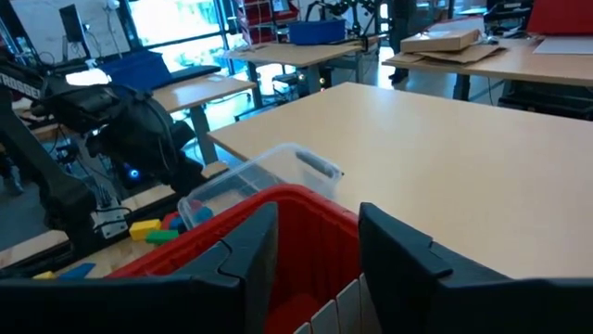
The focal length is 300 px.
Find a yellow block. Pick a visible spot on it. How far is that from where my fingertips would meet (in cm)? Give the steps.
Where the fingertips would meet: pixel (323, 214), depth ≈ 10.9 cm
Yellow block: pixel (143, 227), depth ≈ 67.3 cm
Ahead = object depth - fingertip depth = 67.3 - 10.9 = 56.4 cm
Right of the fingertips ≈ -35.1 cm
Down from the fingertips ≈ 12.6 cm
Total distance = √(ahead² + right² + down²) = √(56.4² + (-35.1)² + 12.6²) = 67.6 cm
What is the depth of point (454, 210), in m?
0.570
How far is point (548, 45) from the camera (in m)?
1.403
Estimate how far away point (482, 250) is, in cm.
48.0
